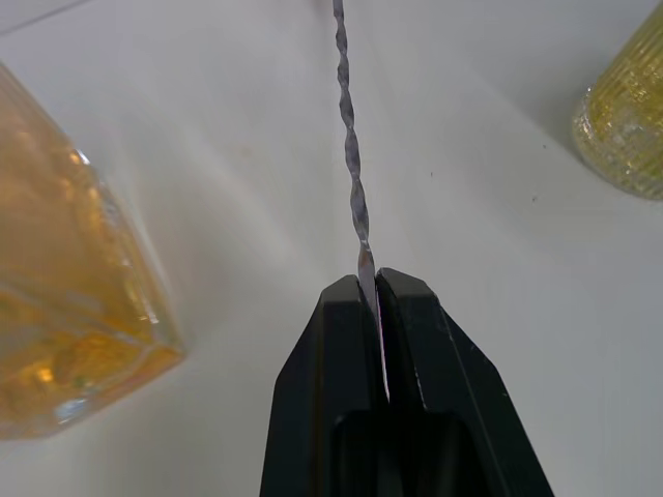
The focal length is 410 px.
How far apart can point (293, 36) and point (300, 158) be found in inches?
3.06

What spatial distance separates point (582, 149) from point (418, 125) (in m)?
0.075

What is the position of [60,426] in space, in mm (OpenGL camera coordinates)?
(-91, -60, -137)

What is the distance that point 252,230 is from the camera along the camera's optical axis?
6.72 inches

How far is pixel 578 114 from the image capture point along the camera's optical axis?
0.612 feet

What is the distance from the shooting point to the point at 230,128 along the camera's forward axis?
0.628ft

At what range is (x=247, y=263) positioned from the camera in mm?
164

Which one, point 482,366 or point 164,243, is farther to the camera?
point 164,243

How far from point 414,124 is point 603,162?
0.084 meters

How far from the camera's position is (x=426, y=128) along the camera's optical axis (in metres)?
0.191

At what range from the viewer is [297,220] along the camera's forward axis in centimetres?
17.2

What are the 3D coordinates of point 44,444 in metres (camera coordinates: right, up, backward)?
(-0.096, -0.066, -0.136)

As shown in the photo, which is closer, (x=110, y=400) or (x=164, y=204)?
(x=110, y=400)

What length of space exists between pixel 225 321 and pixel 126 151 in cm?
9.5

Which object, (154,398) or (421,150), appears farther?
(421,150)

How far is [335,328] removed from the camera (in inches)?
2.75

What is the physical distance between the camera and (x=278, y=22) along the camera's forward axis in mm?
219
